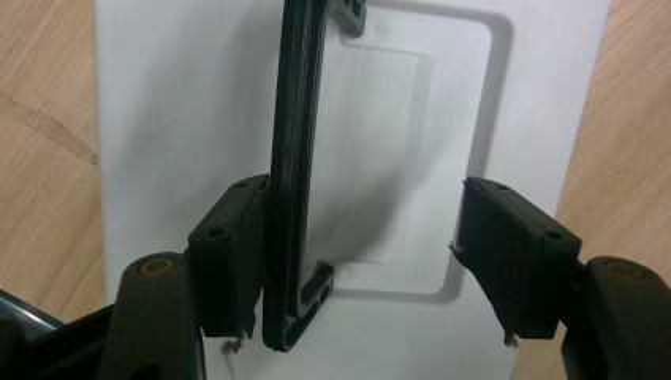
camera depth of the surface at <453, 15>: 12.9 centimeters
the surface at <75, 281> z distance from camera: 16.4 centimeters
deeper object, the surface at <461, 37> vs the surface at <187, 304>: the surface at <461, 37>
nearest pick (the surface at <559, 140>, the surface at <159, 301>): the surface at <159, 301>
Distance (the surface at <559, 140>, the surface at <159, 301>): 15.2 centimeters
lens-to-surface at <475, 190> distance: 9.4 centimeters
